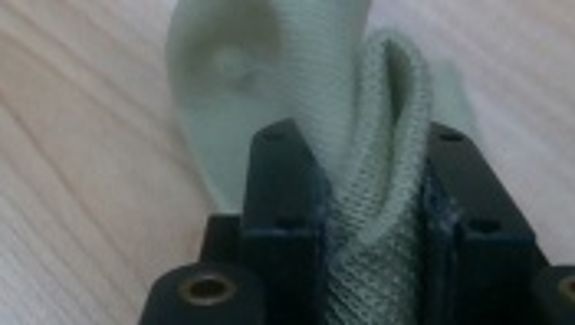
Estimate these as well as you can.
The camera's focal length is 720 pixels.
Q: Can you tell how far the spot at (4, 1) is from the camera? Write numbers in words.
A: one hundred thirty-five millimetres
Q: Give the depth of the spot at (27, 126) relative to the camera. Write numbers in words.
A: one hundred twenty-six millimetres
Q: How far does the spot at (389, 231) lie from the point of view of this shot? Write numbers in words.
A: eighty-five millimetres
Q: Check: the spot at (310, 90) nearer than 56 millimetres to camera? Yes or no?
A: no
Q: What's the distance to the spot at (550, 4) from the camera position? Write numbers in words.
A: one hundred thirty-seven millimetres
Q: distance camera the spot at (80, 264)
Write numbers in words.
A: one hundred eighteen millimetres
